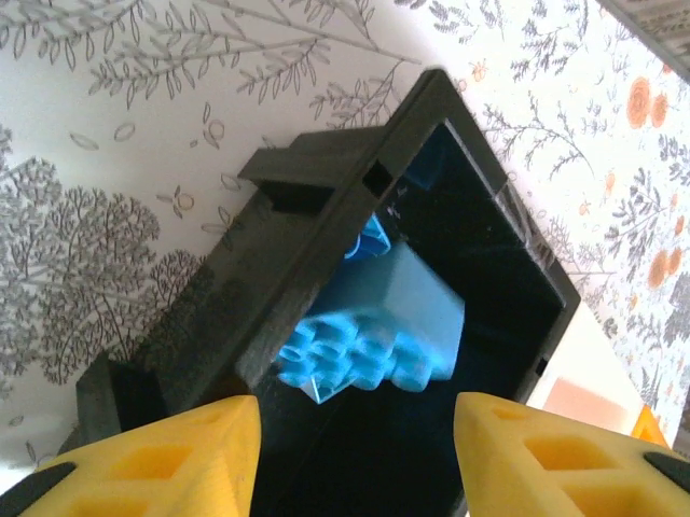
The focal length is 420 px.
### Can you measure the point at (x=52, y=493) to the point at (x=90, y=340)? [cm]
Roughly 9.8 cm.

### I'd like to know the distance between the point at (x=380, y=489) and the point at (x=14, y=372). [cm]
approx 13.6 cm

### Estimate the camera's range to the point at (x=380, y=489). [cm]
Around 16.6 cm.

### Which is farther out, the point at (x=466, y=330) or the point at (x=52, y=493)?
It's the point at (x=466, y=330).

